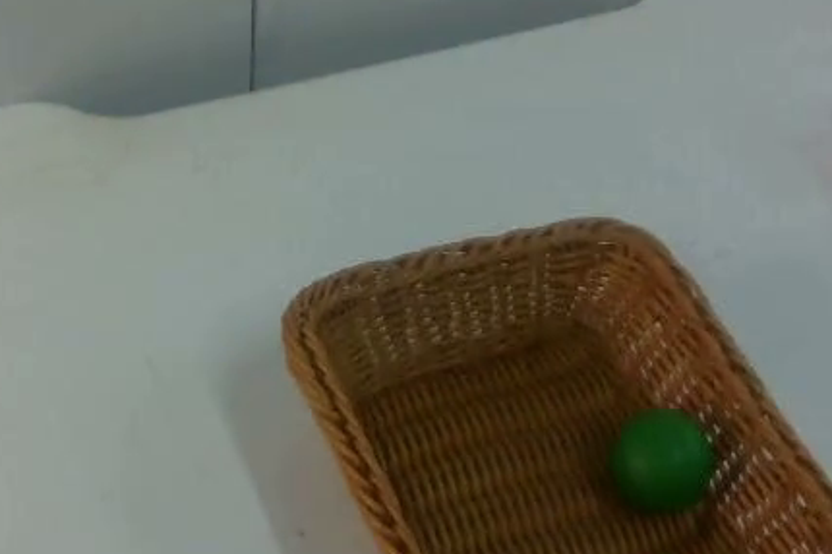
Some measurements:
Which vertical rule-of-thirds line is the green ball nearer to: right or left?
[a] right
[b] left
a
Would a small pan to the right move the green ball closer to the edge of the picture?
[a] yes
[b] no
b
